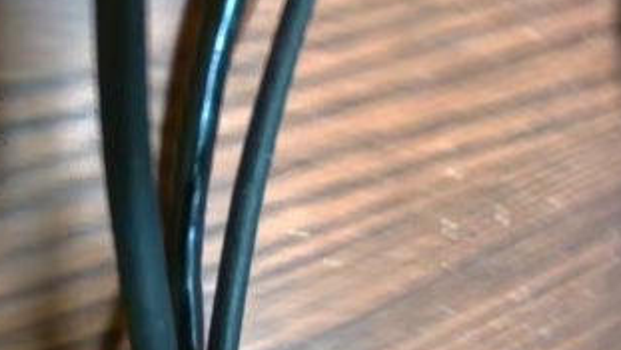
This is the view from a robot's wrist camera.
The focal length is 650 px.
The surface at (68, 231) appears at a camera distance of 0.078 metres.
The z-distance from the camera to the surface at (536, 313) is 0.139 metres.
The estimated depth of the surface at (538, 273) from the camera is 0.136 metres.
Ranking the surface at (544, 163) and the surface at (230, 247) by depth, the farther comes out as the surface at (544, 163).
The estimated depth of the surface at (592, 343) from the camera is 0.155 metres.
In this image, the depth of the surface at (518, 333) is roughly 0.138 metres.
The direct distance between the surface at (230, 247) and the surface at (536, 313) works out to 0.080 metres.
